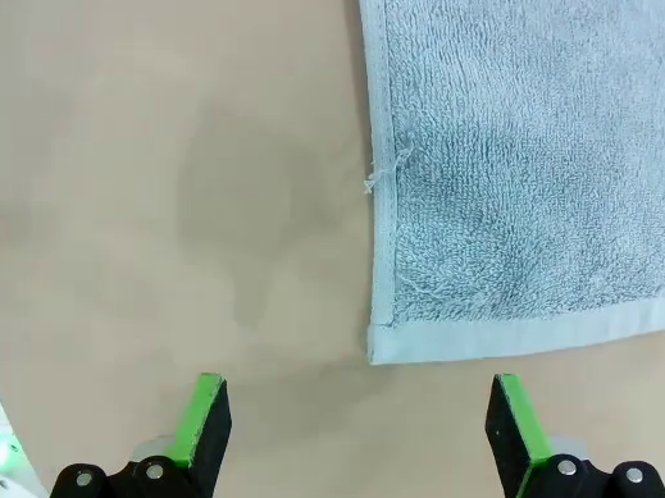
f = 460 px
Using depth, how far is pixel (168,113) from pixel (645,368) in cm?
24.2 cm
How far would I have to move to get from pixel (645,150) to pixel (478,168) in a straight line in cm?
7.8 cm
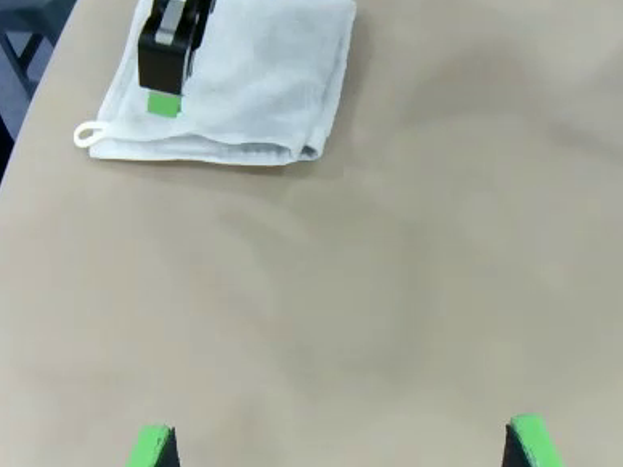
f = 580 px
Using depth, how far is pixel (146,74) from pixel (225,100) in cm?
15.1 cm
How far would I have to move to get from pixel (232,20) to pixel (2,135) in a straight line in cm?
92.1 cm
